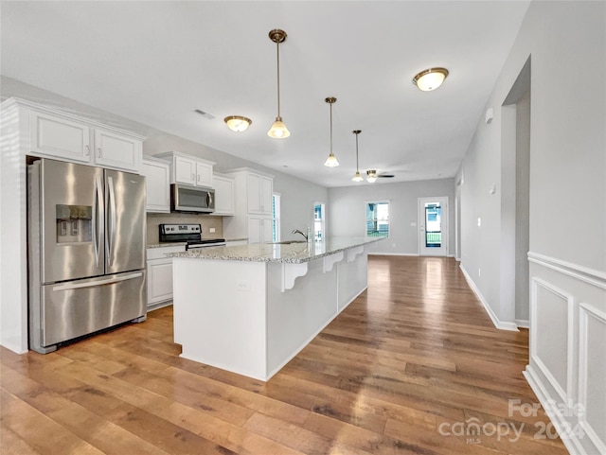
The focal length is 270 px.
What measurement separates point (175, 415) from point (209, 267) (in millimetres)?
971

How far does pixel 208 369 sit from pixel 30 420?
1.01m

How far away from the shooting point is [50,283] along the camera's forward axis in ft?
8.11

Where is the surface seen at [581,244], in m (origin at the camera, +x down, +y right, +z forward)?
(0.08, 1.29, 1.25)

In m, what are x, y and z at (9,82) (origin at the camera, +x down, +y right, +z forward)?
(-1.49, -3.00, 2.76)

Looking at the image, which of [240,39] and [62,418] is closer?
[62,418]

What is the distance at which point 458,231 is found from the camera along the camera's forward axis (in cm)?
795

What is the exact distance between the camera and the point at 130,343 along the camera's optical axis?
103 inches

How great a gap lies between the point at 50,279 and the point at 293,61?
3.00 meters

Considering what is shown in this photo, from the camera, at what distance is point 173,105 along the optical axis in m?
3.40

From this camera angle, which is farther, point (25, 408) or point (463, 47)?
point (463, 47)

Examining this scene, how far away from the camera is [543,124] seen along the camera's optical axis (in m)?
1.65

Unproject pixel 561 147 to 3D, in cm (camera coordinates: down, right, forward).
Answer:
(-44, 139, 146)

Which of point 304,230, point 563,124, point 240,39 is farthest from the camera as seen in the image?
point 304,230

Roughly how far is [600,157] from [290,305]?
6.53 ft

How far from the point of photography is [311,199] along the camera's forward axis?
30.9ft

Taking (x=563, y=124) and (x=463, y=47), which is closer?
(x=563, y=124)

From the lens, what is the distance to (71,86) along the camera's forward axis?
9.67ft

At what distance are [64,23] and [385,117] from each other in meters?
3.48

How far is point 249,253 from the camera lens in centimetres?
213

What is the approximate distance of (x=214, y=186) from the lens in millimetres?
4777

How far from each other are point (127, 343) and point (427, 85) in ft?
12.8

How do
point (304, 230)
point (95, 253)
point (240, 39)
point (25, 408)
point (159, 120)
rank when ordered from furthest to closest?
point (304, 230), point (159, 120), point (95, 253), point (240, 39), point (25, 408)
